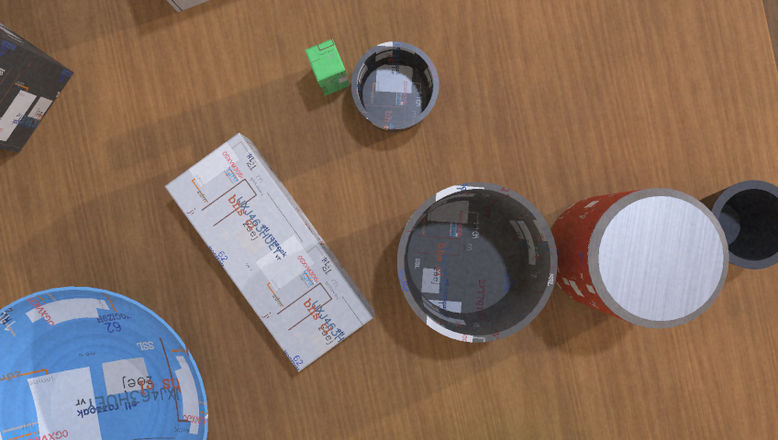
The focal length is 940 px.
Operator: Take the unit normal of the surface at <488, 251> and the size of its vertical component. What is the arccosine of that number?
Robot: about 0 deg
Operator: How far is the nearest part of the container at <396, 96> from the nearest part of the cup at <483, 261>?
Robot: about 0.040 m
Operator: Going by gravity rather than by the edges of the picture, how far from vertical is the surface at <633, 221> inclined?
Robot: about 90 deg
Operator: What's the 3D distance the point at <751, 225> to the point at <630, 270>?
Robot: about 0.146 m
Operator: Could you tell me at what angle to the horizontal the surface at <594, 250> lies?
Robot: about 43 deg
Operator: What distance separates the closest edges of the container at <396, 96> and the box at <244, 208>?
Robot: about 0.060 m
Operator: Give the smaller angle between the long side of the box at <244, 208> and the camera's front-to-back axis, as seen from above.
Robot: about 37 deg
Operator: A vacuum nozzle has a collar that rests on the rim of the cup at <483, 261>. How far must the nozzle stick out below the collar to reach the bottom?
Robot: about 0.084 m
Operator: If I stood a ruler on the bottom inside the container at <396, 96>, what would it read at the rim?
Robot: about 0.038 m
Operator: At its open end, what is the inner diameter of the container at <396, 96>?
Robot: about 0.042 m
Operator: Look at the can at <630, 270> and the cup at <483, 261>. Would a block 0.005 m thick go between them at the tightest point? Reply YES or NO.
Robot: YES
